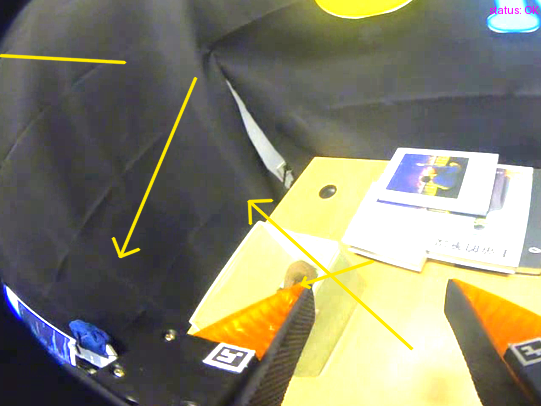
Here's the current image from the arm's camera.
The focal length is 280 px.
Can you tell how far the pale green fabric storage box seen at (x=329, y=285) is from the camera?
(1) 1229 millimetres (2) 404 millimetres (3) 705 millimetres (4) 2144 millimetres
(2)
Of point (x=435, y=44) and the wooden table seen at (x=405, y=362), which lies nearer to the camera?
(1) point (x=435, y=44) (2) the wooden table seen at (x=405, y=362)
(2)
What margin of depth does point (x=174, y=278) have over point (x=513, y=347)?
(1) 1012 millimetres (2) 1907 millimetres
(1)
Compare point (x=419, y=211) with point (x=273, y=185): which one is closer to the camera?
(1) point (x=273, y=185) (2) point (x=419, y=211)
(2)
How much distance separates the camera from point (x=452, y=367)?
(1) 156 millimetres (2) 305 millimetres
(2)
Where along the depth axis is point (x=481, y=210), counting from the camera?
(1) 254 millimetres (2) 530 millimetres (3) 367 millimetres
(3)
